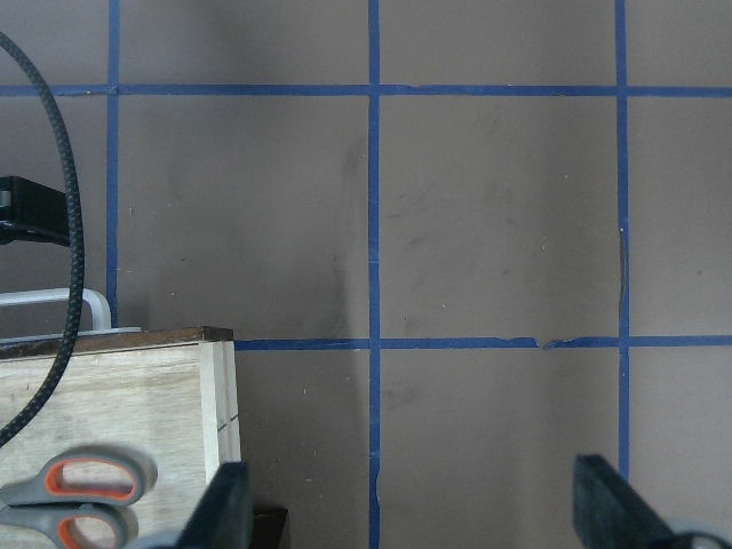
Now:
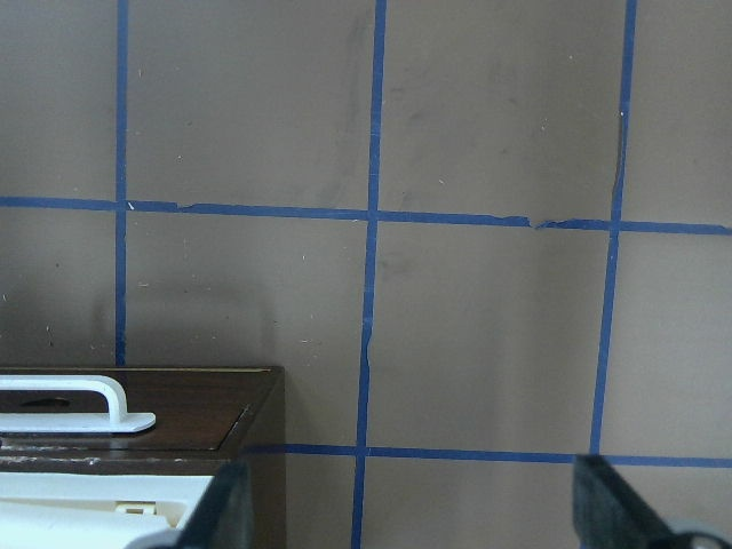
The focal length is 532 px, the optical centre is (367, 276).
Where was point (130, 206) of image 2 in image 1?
hidden
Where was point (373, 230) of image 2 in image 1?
[376, 359]
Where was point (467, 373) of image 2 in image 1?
[482, 505]
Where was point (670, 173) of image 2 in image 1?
[675, 286]
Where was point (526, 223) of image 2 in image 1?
[534, 344]
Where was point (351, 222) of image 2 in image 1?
[353, 352]
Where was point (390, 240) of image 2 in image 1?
[394, 369]
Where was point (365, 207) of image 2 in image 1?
[366, 336]
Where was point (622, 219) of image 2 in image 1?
[631, 334]
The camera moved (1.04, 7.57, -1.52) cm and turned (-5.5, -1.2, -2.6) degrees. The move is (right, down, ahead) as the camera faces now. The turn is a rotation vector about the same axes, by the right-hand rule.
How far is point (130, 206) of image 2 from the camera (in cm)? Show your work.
Match in image 1: hidden, so can't triangulate
Depth: about 51.5 cm
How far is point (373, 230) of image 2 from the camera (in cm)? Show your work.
Match in image 1: (376, 359)
Lens distortion: small
Without the rotation = (376, 359) rotated by (5.5, 1.2, 2.6) degrees = (384, 308)
Parallax in y = 308 - 230 = 78 px
Pixels from centre = 308 - 276 = 32 px
Depth = (focal length * move down - pixels from centre * move ahead) / parallax = (532 * 7.57 - 32 * (-1.52)) / 78 = (4027.24 - (-48.64)) / 78 = 4075.88 / 78 = 52.3 cm
